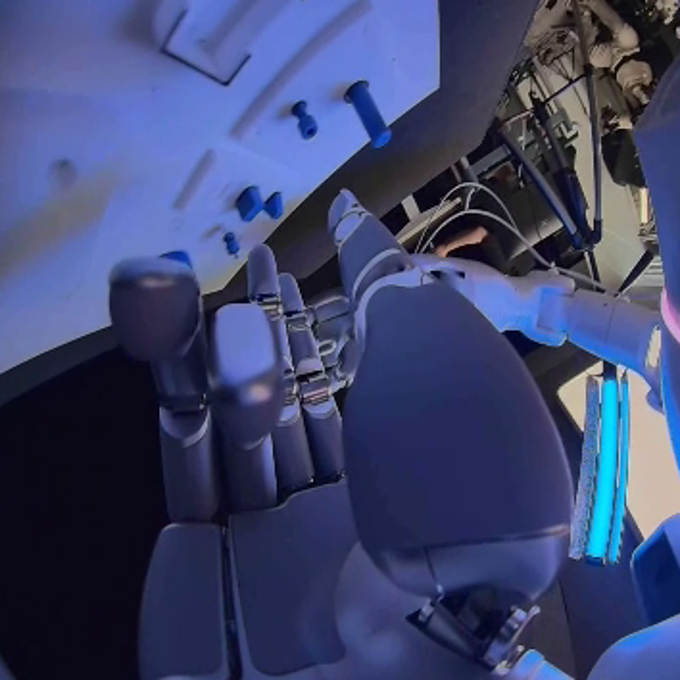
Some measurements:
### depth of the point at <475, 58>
~7.7 inches

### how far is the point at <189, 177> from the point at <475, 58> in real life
~11.9 inches

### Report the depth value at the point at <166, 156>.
~4.9 inches

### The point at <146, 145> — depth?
~4.3 inches

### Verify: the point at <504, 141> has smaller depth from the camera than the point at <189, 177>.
nope

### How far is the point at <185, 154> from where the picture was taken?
~5.3 inches

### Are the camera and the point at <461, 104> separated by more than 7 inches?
yep

